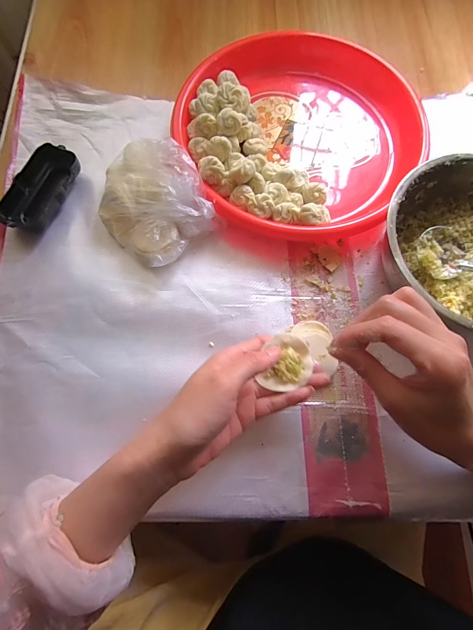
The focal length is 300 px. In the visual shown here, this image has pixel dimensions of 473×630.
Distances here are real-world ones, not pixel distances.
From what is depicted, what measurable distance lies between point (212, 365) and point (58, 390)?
17.0 cm

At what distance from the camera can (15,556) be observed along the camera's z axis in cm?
17.5

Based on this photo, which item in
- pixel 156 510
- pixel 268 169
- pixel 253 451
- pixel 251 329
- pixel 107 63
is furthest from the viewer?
pixel 107 63

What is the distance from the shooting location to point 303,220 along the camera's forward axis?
0.321 m

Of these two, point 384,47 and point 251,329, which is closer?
point 251,329

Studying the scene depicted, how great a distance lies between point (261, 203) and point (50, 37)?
1.403 feet

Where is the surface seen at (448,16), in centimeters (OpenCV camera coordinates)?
(33.0, -46.5, 46.7)

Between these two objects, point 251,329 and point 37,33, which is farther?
point 37,33

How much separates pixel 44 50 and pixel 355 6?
1.555 ft

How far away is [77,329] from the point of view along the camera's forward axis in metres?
0.314

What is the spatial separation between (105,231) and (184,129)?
0.155m

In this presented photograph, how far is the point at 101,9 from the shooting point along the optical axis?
460mm

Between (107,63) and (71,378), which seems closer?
(71,378)

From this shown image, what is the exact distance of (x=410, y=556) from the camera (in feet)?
1.498

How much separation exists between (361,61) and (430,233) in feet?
0.855

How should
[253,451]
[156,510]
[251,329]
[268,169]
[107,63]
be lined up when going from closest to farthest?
[156,510]
[253,451]
[251,329]
[268,169]
[107,63]

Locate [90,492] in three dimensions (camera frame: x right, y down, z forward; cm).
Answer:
(-9.8, 11.9, 20.1)

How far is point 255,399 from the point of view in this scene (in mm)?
262

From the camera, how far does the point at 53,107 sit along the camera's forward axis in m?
0.387

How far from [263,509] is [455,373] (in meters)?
0.199

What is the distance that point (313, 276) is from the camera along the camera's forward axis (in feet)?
1.100

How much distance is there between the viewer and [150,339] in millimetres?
313

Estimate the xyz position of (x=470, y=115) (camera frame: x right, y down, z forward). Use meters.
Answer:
(0.317, -0.270, 0.406)
